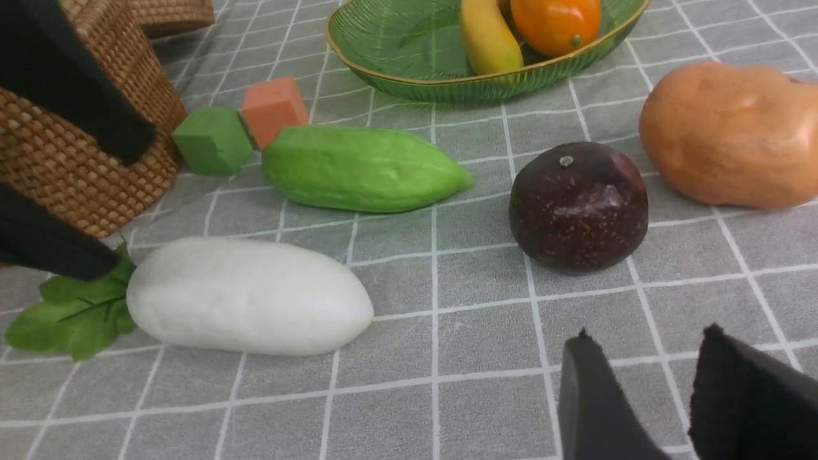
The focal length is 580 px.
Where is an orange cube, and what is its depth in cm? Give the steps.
Location: (273, 109)
Endpoints: (246, 122), (301, 97)
Span in the image = sqrt((301 - 246)**2 + (122 - 97)**2) = 60 px
Physical span ~ 4.2 cm
Distance from the camera = focal length * physical span / span in the image = 580 * 4.2 / 60 = 40.6 cm
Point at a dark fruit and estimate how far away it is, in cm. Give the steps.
Location: (578, 203)
Endpoints: (508, 216), (647, 198)
Span in the image = sqrt((647 - 508)**2 + (216 - 198)**2) = 140 px
Physical span ~ 6.2 cm
Distance from the camera = focal length * physical span / span in the image = 580 * 6.2 / 140 = 25.7 cm
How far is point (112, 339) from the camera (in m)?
0.317
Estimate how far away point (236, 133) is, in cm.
41.0
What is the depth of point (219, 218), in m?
0.376
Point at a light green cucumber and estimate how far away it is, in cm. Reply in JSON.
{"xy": [367, 170], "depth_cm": 31.5}
